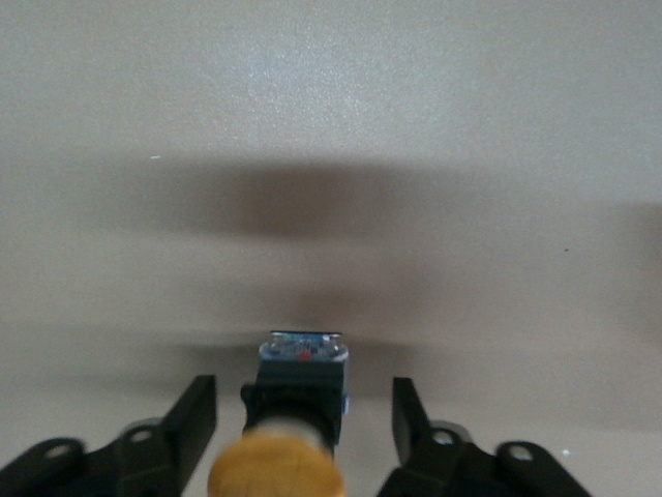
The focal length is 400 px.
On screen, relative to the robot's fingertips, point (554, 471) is lower.
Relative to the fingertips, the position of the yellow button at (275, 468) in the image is lower.
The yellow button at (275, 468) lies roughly 7 cm from the fingertips.
